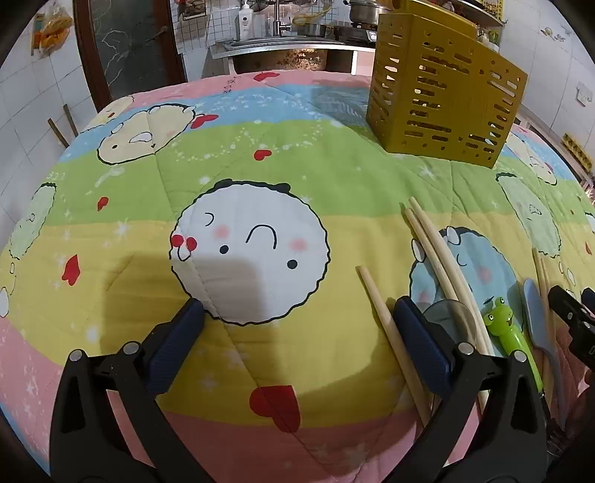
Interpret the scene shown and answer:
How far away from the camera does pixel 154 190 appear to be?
0.151 metres

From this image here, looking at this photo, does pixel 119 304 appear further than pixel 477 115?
No

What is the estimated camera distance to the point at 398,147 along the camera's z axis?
18.2 centimetres

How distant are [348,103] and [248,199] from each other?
18.2 centimetres

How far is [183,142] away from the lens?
0.616ft

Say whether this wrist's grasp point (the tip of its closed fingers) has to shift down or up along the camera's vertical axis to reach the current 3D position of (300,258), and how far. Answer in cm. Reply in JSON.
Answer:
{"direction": "up", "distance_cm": 2.3}

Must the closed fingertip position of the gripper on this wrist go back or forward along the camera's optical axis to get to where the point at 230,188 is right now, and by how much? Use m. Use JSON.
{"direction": "forward", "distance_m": 0.021}

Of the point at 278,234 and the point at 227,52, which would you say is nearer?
the point at 278,234

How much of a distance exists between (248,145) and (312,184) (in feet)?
0.232

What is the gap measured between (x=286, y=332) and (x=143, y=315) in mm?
77

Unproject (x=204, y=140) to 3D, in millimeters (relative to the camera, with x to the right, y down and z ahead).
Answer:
(-86, -88, 187)

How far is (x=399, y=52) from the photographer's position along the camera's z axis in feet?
0.402

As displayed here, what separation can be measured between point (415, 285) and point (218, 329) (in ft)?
0.343

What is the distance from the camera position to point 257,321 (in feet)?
0.334

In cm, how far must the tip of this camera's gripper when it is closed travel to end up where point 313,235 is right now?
3.7

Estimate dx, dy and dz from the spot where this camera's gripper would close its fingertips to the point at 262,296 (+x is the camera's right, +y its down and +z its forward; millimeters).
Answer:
(-17, -6, -21)

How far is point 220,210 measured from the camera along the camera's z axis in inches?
5.51

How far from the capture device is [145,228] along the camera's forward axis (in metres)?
0.130

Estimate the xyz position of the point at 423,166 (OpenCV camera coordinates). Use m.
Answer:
(0.110, -0.061, 0.172)

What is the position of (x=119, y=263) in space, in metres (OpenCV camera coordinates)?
(-0.113, 0.017, 0.113)

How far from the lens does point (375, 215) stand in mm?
140

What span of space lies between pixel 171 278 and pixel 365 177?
14.4 cm

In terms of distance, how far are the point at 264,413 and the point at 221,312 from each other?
53 millimetres

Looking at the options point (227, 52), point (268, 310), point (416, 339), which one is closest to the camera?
point (416, 339)

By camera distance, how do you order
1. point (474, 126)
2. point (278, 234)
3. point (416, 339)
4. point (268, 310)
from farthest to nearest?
point (474, 126) > point (278, 234) > point (268, 310) > point (416, 339)

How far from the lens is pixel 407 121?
0.162 meters

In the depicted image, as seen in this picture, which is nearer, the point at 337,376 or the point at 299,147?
the point at 337,376
